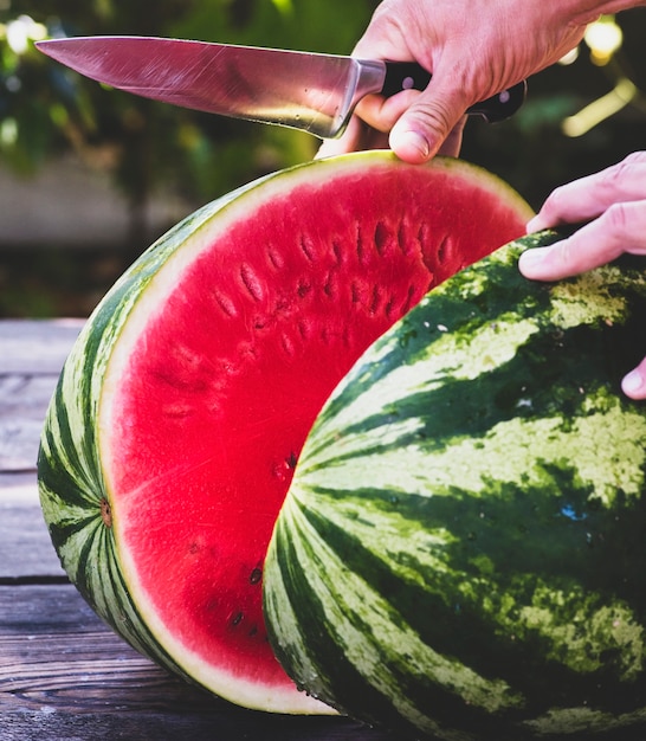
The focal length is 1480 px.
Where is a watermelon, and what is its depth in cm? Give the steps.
Position in the image: (237, 394)
Endpoints: (104, 617), (379, 153)
Apparent size = √((379 - 104)² + (617 - 153)²) = 539 px
Actual size ≈ 28.7 cm
Distance from the camera = focal length × actual size / apparent size = 1480 × 28.7 / 539 = 78.8 cm
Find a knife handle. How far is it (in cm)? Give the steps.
Position in the image: (422, 78)
Endpoints: (386, 75), (519, 107)
Apparent size = √((519 - 386)² + (107 - 75)²) = 137 px
Actual size ≈ 8.7 cm
Distance from the camera = focal length × actual size / apparent size = 1480 × 8.7 / 137 = 94.0 cm
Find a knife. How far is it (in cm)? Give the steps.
Position in the image: (252, 78)
Endpoints: (39, 46), (518, 107)
Apparent size = √((518 - 39)² + (107 - 46)²) = 483 px
Actual size ≈ 29.0 cm
Distance from the camera = focal length × actual size / apparent size = 1480 × 29.0 / 483 = 88.9 cm
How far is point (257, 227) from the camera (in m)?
0.788
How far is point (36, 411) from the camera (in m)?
1.235
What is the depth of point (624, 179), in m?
0.737
